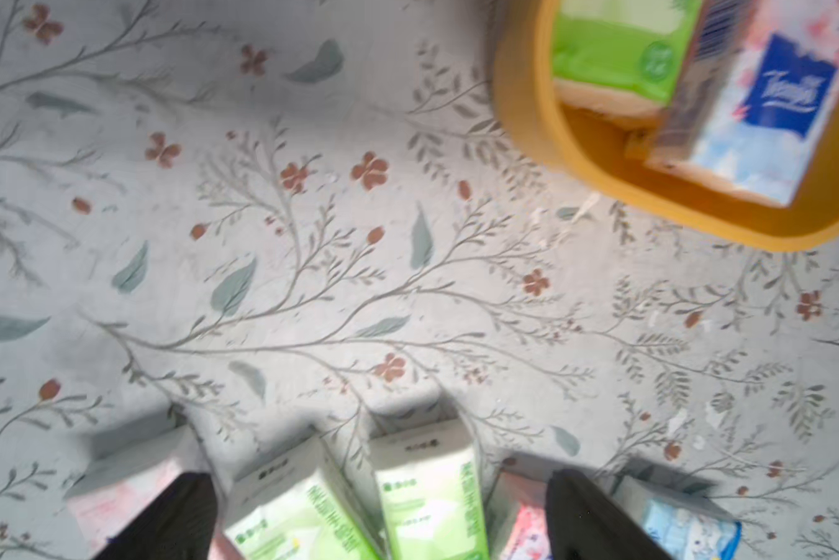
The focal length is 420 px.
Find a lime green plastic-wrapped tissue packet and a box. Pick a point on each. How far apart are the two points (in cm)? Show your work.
Lime green plastic-wrapped tissue packet: pixel (297, 525), depth ≈ 19.5 cm
Box: pixel (426, 460), depth ≈ 20.1 cm
Gap in the image plane ≈ 6.6 cm
Depth gap = 20.1 − 19.5 = 0.6 cm
Total distance = √(gap in the image plane² + depth gap²) = √(6.6² + 0.6²) = 6.6 cm
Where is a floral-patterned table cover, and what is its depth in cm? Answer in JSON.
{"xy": [157, 186], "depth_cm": 18.7}
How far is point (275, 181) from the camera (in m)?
0.194
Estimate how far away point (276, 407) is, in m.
0.215
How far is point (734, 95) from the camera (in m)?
0.148
